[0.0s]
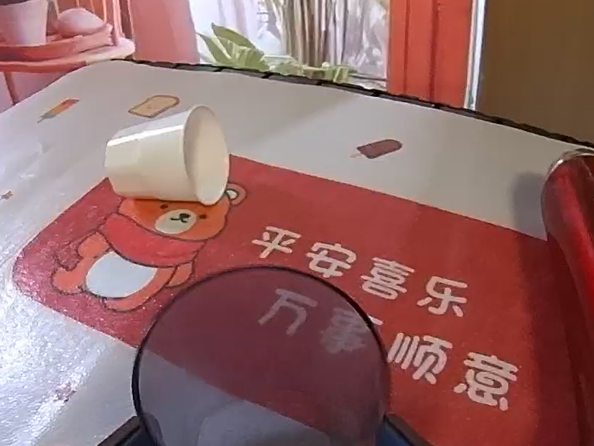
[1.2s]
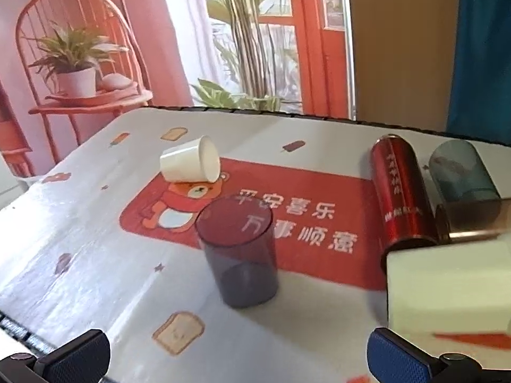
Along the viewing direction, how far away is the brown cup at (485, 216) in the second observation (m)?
around 0.336 m
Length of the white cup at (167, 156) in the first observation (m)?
around 0.086 m
